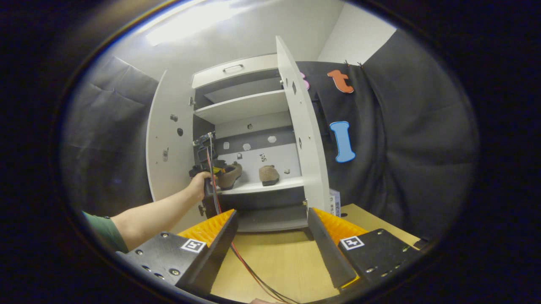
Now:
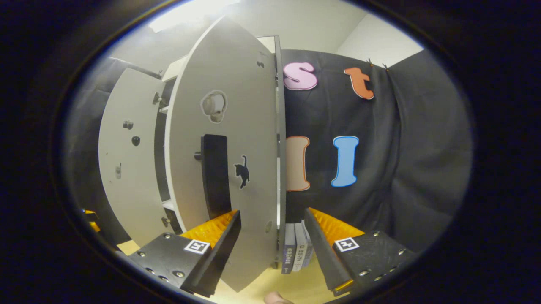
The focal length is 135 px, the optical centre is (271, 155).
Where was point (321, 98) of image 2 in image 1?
[314, 97]
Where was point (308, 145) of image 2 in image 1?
hidden
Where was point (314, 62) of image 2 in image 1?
[304, 70]
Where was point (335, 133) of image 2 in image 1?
[330, 121]
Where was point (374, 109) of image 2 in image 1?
[356, 99]
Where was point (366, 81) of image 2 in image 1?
[345, 79]
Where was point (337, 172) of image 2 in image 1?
[338, 150]
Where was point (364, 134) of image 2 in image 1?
[352, 119]
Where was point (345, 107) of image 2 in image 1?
[333, 101]
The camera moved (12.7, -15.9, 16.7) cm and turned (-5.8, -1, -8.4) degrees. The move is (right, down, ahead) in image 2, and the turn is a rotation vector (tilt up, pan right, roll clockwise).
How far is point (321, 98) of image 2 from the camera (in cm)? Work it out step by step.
Same point in image 1: (314, 97)
Lens distortion: too large to triangulate
Depth by eye ≈ 64.1 cm
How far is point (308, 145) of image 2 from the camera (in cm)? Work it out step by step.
Same point in image 1: hidden, so can't triangulate
Depth by eye ≈ 67.0 cm
